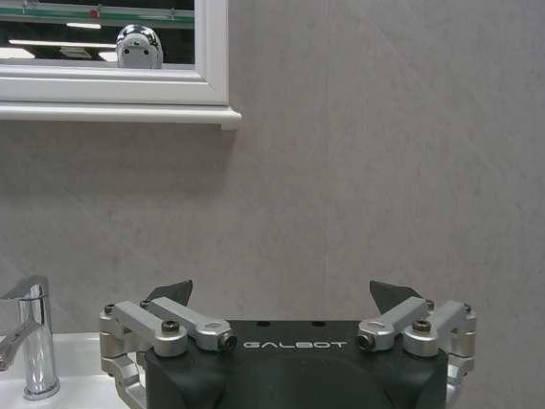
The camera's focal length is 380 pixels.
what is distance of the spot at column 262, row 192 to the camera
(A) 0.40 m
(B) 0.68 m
(B)
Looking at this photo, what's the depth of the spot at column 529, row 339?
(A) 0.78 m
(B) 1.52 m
(A)
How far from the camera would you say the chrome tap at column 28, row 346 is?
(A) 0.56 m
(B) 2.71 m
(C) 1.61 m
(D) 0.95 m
(A)
